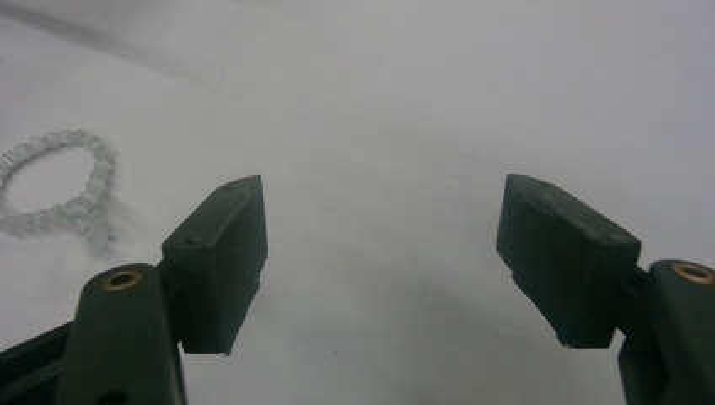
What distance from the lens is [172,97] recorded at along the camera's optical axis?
0.175 m

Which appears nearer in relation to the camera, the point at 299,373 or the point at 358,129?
the point at 299,373

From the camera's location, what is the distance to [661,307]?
6.0cm

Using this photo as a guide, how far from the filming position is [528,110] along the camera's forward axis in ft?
0.558

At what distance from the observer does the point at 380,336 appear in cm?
12.2

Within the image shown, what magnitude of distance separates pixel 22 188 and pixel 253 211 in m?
0.128

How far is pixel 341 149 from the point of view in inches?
6.28

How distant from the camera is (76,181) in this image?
0.501ft

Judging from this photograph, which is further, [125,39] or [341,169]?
[125,39]

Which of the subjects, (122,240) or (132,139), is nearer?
(122,240)

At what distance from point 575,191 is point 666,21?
13.6cm

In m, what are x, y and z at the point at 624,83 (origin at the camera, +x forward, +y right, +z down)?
(0.179, 0.132, -0.058)

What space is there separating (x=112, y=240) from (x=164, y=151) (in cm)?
4.3

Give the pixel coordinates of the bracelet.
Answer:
(59,184)

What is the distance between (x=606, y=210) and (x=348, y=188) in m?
0.103

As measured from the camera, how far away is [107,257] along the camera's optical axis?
0.136 m

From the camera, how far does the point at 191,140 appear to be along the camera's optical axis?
162 mm

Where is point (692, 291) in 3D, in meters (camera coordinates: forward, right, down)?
(0.062, 0.057, 0.015)
